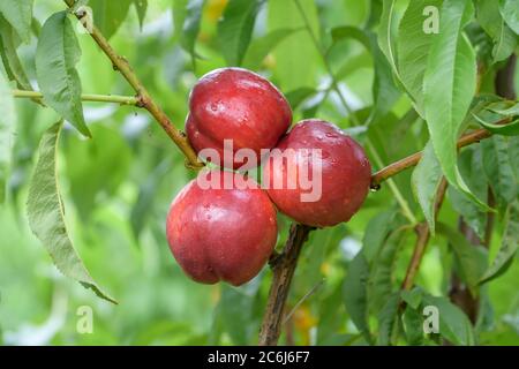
(1) I need the width of the fruit cluster. Measure in m. Leave out the unit.
Solution: 0.112
(2) Can the hand, opened 0.1 m, get around the ripe red fruit near 222,230? (Y/N)
Solution: Y.
